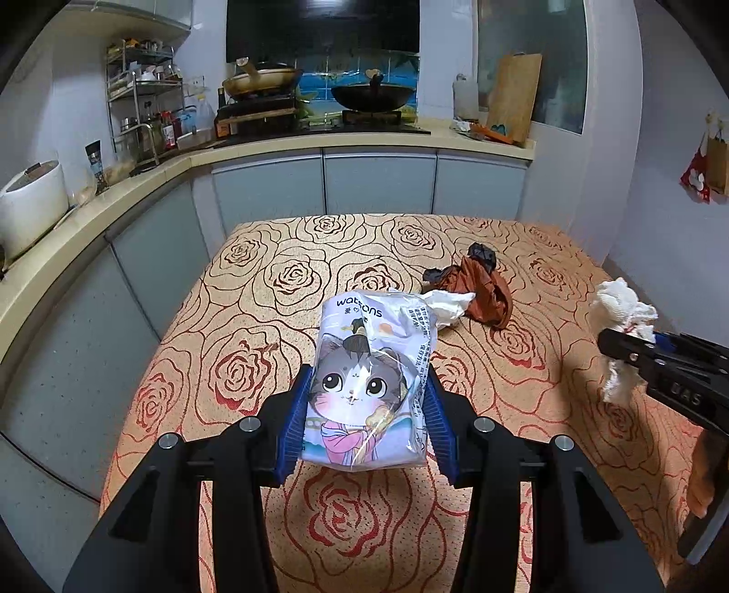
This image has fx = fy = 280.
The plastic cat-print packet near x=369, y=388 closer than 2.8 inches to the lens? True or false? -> False.
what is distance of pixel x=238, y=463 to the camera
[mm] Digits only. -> 58
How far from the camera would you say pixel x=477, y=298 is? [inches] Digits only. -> 10.5
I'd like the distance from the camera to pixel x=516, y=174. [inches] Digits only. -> 33.2
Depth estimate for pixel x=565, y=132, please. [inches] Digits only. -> 23.2
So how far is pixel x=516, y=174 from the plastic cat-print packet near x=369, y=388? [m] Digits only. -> 1.060
